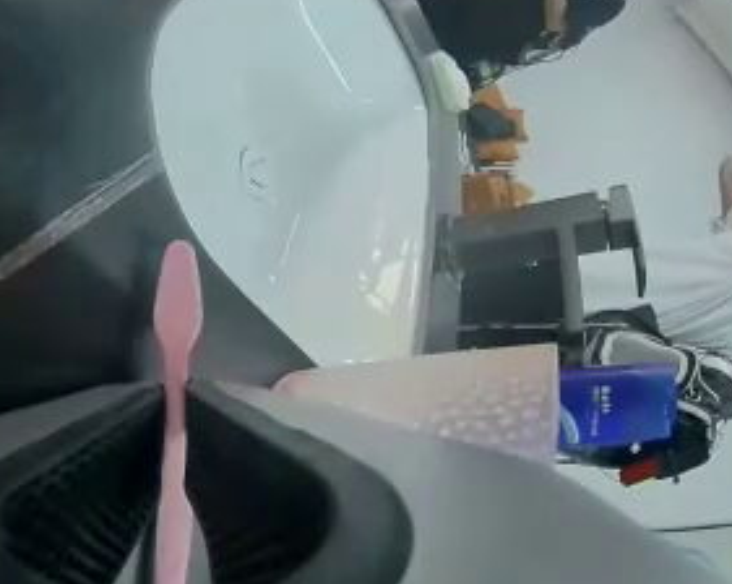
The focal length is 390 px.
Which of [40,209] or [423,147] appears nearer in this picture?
[40,209]

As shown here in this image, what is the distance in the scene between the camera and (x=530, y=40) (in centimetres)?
159.4

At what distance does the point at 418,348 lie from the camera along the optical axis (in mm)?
346

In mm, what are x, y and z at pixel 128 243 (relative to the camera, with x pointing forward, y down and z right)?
(104, -12, -69)

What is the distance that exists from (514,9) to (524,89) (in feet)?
8.251

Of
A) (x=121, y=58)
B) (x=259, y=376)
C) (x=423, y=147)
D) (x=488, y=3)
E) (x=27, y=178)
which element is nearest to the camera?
(x=27, y=178)

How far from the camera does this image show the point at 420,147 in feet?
1.533

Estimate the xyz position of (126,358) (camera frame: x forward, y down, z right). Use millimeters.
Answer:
(106, 24, -69)

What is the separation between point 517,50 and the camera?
5.397 ft

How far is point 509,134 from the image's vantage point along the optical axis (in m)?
3.419

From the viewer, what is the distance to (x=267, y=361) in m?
0.165

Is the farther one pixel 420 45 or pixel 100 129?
pixel 420 45

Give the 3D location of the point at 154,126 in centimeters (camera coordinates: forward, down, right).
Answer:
(10.9, -5.4, -6.6)

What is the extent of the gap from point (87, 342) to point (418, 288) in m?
0.307

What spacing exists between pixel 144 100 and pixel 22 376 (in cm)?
9.4

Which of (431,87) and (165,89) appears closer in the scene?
(165,89)

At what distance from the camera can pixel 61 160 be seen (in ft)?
0.254

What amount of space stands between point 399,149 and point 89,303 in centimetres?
42.7

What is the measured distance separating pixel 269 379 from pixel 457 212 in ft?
1.302

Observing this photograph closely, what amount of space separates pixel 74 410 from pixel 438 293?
353 mm

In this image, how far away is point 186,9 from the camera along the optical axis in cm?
12.3

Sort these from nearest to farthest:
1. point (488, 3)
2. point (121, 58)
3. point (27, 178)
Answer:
point (27, 178) < point (121, 58) < point (488, 3)

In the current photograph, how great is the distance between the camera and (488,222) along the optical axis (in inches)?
16.54
